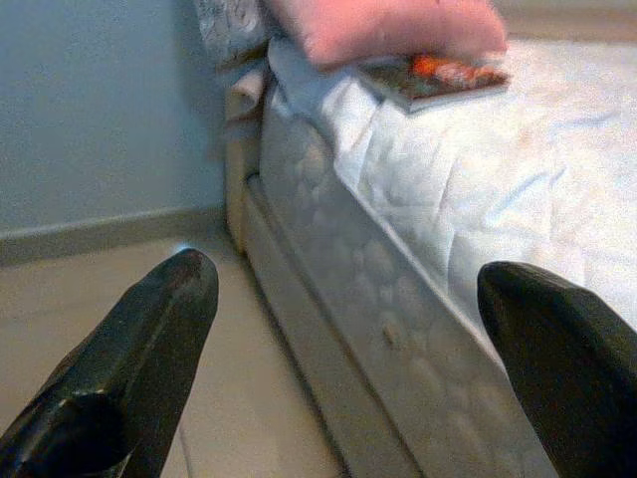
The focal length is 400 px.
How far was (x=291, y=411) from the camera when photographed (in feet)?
2.584

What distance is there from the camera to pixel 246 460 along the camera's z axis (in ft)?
2.350

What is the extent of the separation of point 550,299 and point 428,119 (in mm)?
447

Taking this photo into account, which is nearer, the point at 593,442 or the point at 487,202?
the point at 593,442

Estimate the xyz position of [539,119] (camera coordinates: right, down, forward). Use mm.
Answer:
(279, -148, 505)

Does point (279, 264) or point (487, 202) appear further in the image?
point (279, 264)

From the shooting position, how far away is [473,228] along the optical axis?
0.371 metres

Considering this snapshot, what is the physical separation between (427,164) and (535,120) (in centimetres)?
17.9

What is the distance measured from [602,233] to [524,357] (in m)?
0.320

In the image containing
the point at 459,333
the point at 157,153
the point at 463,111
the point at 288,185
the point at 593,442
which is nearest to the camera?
the point at 593,442

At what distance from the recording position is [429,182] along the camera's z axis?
0.422 metres

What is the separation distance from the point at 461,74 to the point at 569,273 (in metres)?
0.370

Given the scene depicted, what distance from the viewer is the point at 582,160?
0.424 metres

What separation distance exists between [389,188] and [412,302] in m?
0.128

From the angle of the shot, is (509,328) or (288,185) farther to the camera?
(288,185)

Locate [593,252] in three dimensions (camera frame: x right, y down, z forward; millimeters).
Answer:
(221, 12, 322)

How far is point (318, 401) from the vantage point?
0.727 metres

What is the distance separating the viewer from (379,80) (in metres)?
0.551

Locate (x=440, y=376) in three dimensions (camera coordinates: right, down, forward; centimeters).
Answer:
(11.7, 13.3, 38.5)

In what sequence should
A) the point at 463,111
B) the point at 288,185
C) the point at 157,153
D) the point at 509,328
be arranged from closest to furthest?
the point at 509,328, the point at 463,111, the point at 288,185, the point at 157,153

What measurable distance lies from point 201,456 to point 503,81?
778 millimetres

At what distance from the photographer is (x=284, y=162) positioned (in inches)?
27.50

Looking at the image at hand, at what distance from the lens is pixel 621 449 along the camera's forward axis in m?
0.062
